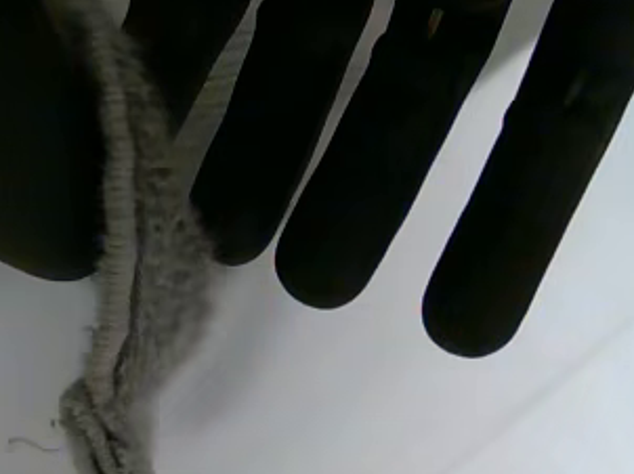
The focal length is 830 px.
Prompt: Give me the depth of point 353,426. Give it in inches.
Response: 9.5 inches.

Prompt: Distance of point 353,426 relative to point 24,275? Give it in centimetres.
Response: 10.6 centimetres.

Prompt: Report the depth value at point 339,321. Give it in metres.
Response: 0.245 metres.

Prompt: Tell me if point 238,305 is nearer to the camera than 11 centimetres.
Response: No.

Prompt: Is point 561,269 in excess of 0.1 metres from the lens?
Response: Yes.

